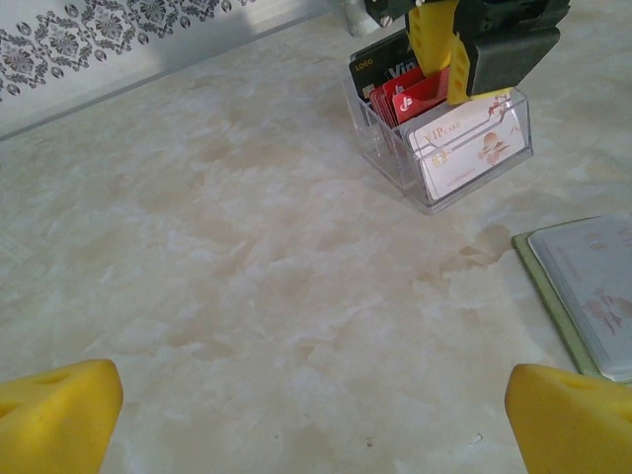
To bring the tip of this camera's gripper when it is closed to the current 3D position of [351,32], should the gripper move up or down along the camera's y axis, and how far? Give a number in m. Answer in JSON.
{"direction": "up", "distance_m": 0.142}

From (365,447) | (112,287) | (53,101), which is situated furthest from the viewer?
(53,101)

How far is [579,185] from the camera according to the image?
0.936ft

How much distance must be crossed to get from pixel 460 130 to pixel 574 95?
145 mm

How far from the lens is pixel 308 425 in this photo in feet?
0.75

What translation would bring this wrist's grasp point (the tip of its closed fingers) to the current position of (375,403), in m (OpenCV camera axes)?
(0.038, 0.061, 0.133)

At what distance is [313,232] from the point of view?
0.31m

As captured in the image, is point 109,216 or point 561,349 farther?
point 109,216

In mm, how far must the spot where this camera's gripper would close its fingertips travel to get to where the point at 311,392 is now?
156

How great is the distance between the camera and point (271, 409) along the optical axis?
0.779ft

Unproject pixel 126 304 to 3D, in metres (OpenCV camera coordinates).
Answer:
(-0.146, 0.051, 0.308)

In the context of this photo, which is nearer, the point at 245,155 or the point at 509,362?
the point at 509,362

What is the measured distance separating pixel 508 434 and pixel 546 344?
5.9 centimetres

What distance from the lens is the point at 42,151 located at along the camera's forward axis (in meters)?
0.48

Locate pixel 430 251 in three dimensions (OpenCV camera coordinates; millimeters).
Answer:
(87, 8, 279)

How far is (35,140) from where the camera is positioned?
49.5 centimetres

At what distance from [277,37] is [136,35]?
0.604 ft

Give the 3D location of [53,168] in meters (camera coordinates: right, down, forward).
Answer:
(-0.298, -0.084, 0.448)

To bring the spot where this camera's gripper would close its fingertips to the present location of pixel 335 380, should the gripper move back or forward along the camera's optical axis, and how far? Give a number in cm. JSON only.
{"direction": "forward", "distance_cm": 14.6}

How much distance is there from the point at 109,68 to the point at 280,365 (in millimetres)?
480

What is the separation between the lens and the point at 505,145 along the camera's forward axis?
30.0 cm

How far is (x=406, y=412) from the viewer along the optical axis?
22.0cm

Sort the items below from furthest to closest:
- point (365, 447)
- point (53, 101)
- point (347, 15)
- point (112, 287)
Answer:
point (53, 101) → point (112, 287) → point (365, 447) → point (347, 15)

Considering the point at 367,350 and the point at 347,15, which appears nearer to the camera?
the point at 347,15

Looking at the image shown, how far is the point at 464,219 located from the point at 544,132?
0.381 feet

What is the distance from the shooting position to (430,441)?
0.21 metres

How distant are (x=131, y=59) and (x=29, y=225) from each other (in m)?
0.26
